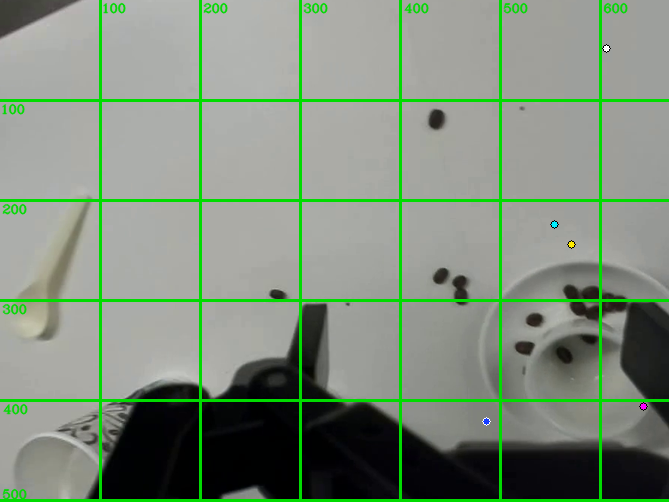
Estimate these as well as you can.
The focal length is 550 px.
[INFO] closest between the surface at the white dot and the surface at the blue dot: the surface at the white dot
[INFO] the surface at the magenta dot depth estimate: 0.314 m
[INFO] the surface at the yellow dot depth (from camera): 0.325 m
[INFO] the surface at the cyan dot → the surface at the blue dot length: 0.146 m
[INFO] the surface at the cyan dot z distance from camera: 0.326 m
